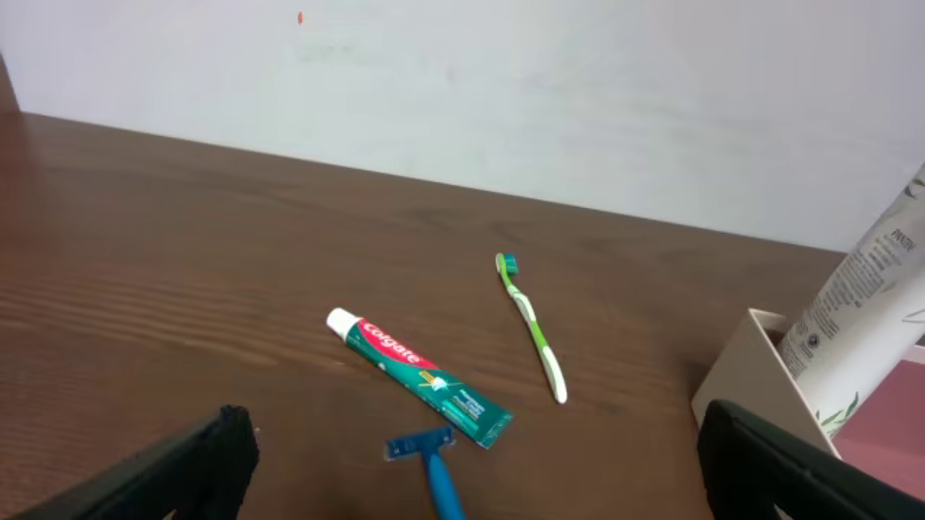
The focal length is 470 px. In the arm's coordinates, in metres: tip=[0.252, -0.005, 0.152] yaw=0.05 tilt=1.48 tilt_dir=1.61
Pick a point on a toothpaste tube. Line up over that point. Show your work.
Toothpaste tube: at (480, 418)
Where the gripper would land: below the picture
Offset right in the picture ≈ 0.038 m
Offset up in the picture ≈ 0.134 m
Picture right, in the arm's axes = (cos(yaw), sin(yaw)) = (cos(0.05), sin(0.05)) = (0.999, 0.050)
Picture up, in the arm's axes = (-sin(yaw), cos(yaw)) = (-0.050, 0.999)
Move = offset right * picture right + offset up * picture up = 0.038 * (0.999, 0.050) + 0.134 * (-0.050, 0.999) = (0.031, 0.136) m
Goal = tip + move = (0.252, -0.005) + (0.031, 0.136) = (0.283, 0.131) m
Distance to move = sqrt(0.031^2 + 0.136^2) = 0.139 m
Lined up already (within 0.02 m)? 0.139 >= 0.02, so no
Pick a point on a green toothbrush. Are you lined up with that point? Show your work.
Green toothbrush: at (506, 262)
Where the gripper would land: below the picture
Offset right in the picture ≈ 0.065 m
Offset up in the picture ≈ 0.322 m
Picture right, in the arm's axes = (cos(yaw), sin(yaw)) = (cos(0.05), sin(0.05)) = (0.999, 0.050)
Picture up, in the arm's axes = (-sin(yaw), cos(yaw)) = (-0.050, 0.999)
Move = offset right * picture right + offset up * picture up = 0.065 * (0.999, 0.050) + 0.322 * (-0.050, 0.999) = (0.049, 0.325) m
Goal = tip + move = (0.252, -0.005) + (0.049, 0.325) = (0.301, 0.320) m
Distance to move = sqrt(0.049^2 + 0.325^2) = 0.329 m
Lined up (within 0.02 m)? 0.329 >= 0.02, so no
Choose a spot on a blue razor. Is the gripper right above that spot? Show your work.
Blue razor: at (425, 442)
Where the gripper would land: below the picture
Offset right in the picture ≈ 0.006 m
Offset up in the picture ≈ 0.118 m
Picture right, in the arm's axes = (cos(yaw), sin(yaw)) = (cos(0.05), sin(0.05)) = (0.999, 0.050)
Picture up, in the arm's axes = (-sin(yaw), cos(yaw)) = (-0.050, 0.999)
Move = offset right * picture right + offset up * picture up = 0.006 * (0.999, 0.050) + 0.118 * (-0.050, 0.999) = (0.000, 0.118) m
Goal = tip + move = (0.252, -0.005) + (0.000, 0.118) = (0.252, 0.113) m
Distance to move = sqrt(0.000^2 + 0.118^2) = 0.118 m
Lined up (within 0.02 m)? 0.118 >= 0.02, so no
